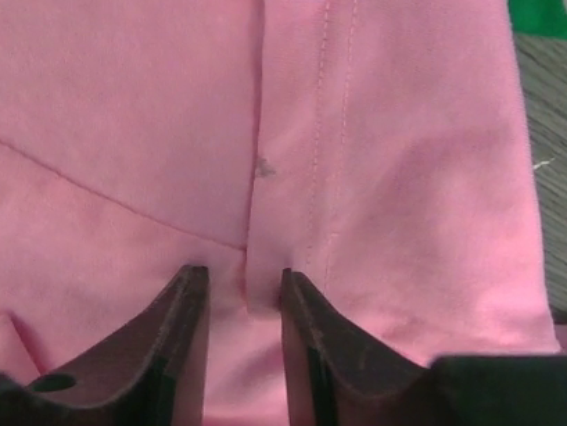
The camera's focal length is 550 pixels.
Along the camera's viewing axis, pixel x=67, y=176 is 137 millimetres out.
Of pixel x=63, y=385 and pixel x=226, y=86, the one with the larger depth is pixel x=226, y=86.
The distance between the camera and pixel x=350, y=360 comes out to 85 millimetres.
The scene depth at pixel x=221, y=28 is 139 millimetres.
The distance between the lens and pixel x=495, y=179 is 148 millimetres.
The camera sees pixel x=65, y=382 at a depth of 72 millimetres.
The 3D distance between pixel x=350, y=360 and pixel x=495, y=179 comes to 84 millimetres.
